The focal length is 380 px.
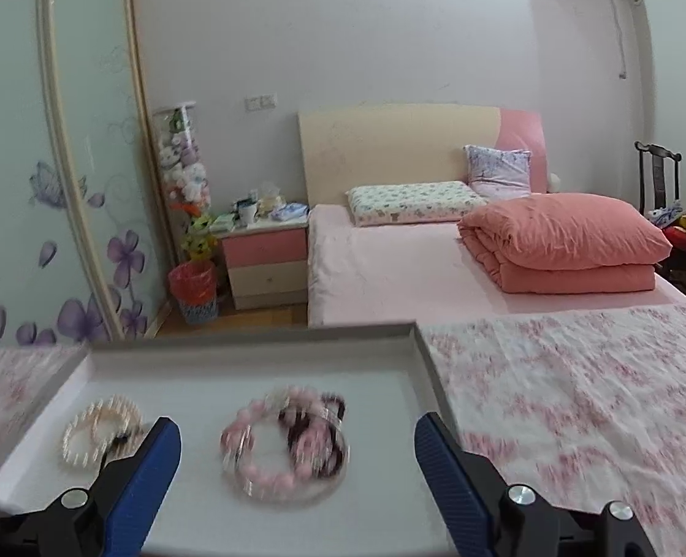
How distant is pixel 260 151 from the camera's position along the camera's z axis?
2055 millimetres

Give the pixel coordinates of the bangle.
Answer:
(293, 493)

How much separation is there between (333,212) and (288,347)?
1689 millimetres

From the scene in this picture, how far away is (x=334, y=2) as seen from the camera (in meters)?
1.75

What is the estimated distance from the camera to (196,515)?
18.1 centimetres

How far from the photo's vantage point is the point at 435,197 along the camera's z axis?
69.92 inches

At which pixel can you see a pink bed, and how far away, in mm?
(422,272), 1245 mm

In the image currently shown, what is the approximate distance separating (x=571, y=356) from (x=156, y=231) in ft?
7.07

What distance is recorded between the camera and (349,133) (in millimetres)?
1986

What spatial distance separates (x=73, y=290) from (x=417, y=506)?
1494mm

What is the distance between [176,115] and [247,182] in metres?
0.58

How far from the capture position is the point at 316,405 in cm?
24.9

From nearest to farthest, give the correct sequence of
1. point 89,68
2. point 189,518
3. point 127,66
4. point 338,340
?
point 189,518 < point 338,340 < point 89,68 < point 127,66

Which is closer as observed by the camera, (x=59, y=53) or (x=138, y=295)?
(x=59, y=53)

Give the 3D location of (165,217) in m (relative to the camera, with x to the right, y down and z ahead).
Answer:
(-1.058, -0.390, 2.091)

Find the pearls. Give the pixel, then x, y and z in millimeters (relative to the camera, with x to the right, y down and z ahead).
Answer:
[97,432], at (-195, 120, 237)

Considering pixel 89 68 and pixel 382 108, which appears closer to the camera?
pixel 89 68

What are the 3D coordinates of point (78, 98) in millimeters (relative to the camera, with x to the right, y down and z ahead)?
(-1099, -831, 1205)

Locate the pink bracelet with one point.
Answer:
[262, 466]

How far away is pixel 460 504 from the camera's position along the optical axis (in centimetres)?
7.4

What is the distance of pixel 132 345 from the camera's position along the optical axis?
0.32 meters
